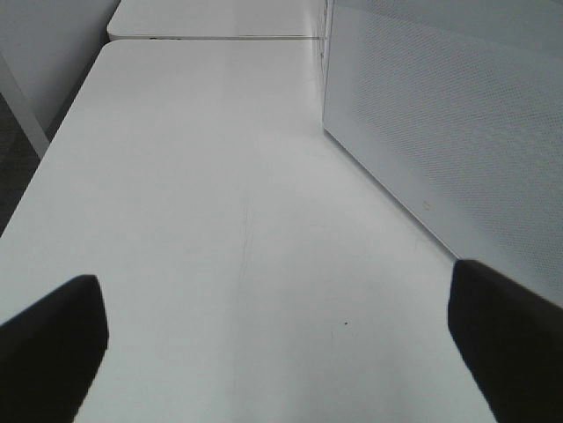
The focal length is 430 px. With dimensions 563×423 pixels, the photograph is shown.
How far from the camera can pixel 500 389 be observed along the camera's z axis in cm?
10.0

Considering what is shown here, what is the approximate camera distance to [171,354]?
376 mm

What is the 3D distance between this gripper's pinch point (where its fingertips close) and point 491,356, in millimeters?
53

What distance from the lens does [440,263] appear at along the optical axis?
432 millimetres

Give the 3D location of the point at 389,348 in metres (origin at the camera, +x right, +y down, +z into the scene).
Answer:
(0.094, 0.134, 0.376)

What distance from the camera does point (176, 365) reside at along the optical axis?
37.0 cm

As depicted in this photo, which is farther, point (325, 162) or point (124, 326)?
point (325, 162)

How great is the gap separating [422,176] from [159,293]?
273mm

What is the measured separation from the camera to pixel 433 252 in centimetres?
44.0

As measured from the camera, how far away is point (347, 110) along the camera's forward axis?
0.483 meters

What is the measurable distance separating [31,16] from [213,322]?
459 mm

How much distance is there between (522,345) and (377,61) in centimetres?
35.0

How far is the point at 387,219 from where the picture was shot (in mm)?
468

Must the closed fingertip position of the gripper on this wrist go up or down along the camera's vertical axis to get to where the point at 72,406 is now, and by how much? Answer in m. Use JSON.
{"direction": "down", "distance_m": 0.019}

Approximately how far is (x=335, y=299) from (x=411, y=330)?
0.233 ft

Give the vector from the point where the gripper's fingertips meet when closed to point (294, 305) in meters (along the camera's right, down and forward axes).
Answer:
(0.013, 0.073, 0.284)

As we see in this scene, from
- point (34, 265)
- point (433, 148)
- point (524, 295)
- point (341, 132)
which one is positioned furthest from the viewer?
point (341, 132)

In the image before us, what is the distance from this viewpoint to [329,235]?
45.6 cm

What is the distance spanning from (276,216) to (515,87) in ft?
0.856

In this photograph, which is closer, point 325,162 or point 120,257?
point 120,257

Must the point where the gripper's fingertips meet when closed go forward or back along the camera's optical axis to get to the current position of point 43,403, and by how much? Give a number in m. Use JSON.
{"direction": "back", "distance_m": 0.029}

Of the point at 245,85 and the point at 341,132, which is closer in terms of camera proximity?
the point at 341,132

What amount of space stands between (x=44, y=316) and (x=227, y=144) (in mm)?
465

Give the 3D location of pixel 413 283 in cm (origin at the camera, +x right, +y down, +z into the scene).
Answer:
(12.7, 8.7, 41.8)

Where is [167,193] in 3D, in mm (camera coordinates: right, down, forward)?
(-128, 1, 497)

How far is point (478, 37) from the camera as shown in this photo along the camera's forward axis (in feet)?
0.988

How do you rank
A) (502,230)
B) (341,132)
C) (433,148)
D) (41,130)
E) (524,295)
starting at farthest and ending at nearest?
(41,130) > (341,132) > (433,148) > (502,230) > (524,295)
